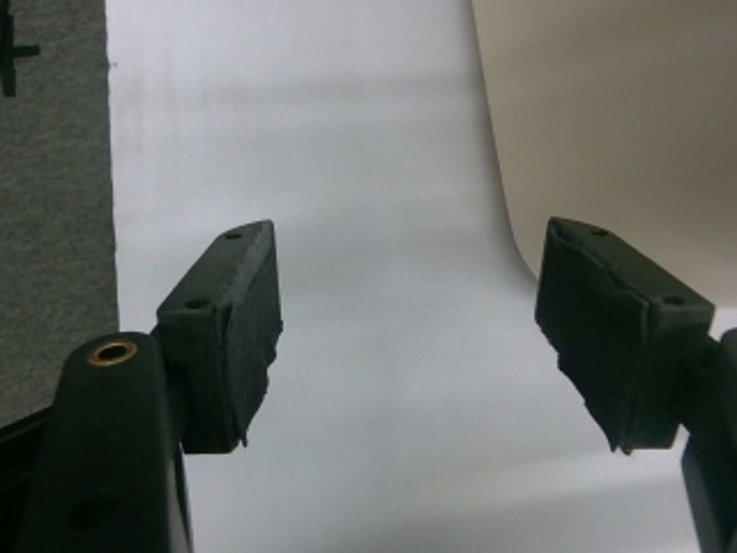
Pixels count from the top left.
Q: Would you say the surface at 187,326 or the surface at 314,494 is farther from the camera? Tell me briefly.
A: Farther: the surface at 314,494
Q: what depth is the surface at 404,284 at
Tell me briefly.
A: 17.2 centimeters, roughly.
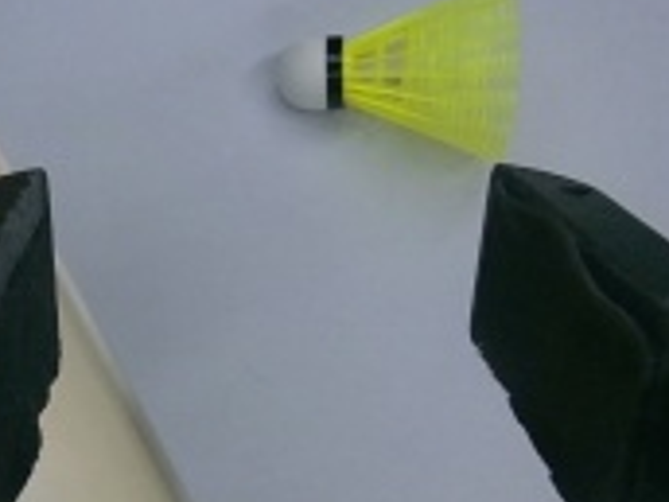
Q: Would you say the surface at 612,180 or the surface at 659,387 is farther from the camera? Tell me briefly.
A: Farther: the surface at 612,180
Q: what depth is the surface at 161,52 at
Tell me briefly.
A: 31.6 centimeters, roughly.
